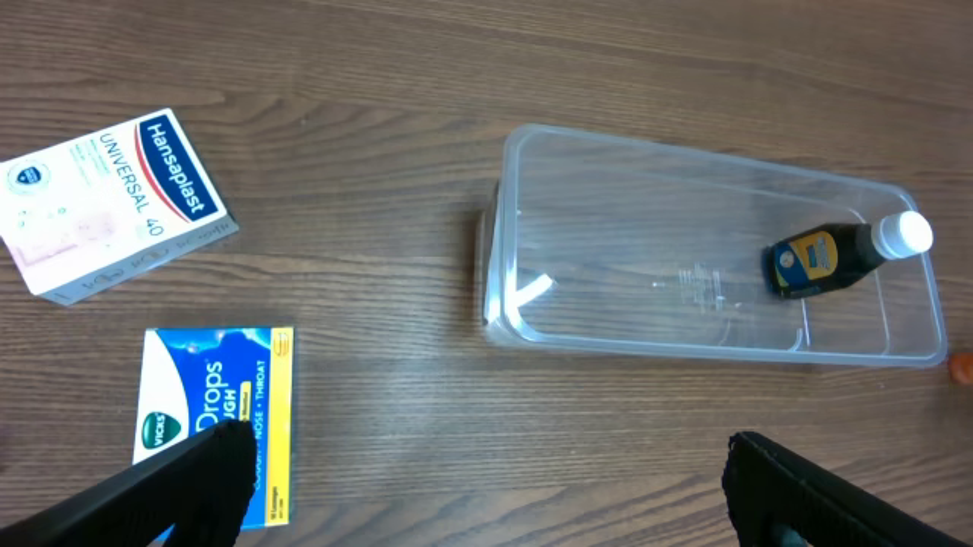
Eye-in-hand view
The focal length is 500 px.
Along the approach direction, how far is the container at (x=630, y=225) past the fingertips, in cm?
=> 31.8
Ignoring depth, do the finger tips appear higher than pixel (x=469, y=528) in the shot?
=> yes
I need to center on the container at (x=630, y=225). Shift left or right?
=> right
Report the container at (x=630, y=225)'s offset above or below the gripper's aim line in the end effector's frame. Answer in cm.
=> down 7.2
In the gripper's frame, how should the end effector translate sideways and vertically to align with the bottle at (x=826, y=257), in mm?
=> right 258, down 80
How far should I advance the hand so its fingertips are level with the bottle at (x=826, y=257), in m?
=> 0.271
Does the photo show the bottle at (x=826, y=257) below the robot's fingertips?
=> no
